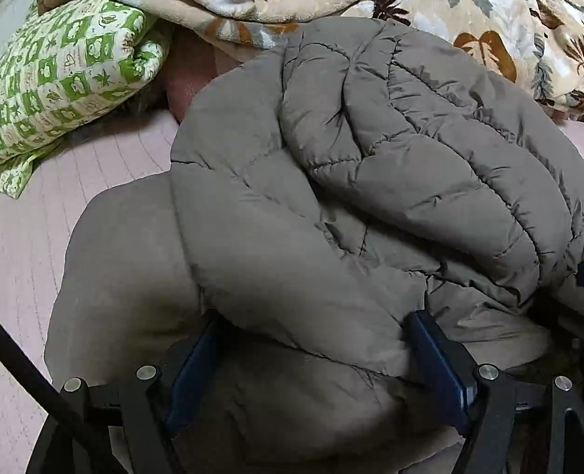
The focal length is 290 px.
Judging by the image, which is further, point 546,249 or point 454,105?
point 454,105

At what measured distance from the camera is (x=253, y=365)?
0.091m

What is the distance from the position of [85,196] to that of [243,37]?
26.5 cm

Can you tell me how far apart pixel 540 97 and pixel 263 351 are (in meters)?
0.509

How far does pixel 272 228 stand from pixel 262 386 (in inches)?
2.24

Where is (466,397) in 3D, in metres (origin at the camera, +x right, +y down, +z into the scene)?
(0.046, 0.044, 0.058)

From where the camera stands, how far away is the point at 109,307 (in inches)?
4.40

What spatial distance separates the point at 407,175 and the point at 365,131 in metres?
0.029

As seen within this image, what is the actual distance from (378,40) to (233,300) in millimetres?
163

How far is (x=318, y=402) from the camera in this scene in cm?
8.0

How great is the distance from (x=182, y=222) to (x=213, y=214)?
18 millimetres

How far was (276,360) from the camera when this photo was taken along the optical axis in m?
0.091

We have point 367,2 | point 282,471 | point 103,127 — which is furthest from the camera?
point 103,127

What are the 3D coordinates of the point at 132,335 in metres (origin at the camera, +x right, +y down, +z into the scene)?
(-0.071, 0.042, 0.106)

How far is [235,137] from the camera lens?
0.430 feet

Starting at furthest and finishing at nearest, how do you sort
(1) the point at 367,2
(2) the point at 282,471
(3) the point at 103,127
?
(3) the point at 103,127 > (1) the point at 367,2 > (2) the point at 282,471

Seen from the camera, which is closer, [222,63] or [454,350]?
[454,350]

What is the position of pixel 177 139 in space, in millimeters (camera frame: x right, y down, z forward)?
(-66, -54, 146)

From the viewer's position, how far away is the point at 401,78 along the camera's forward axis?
0.122 m

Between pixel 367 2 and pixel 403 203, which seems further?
pixel 367 2

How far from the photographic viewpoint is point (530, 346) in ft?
0.275

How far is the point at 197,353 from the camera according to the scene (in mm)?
84

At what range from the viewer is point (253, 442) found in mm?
77
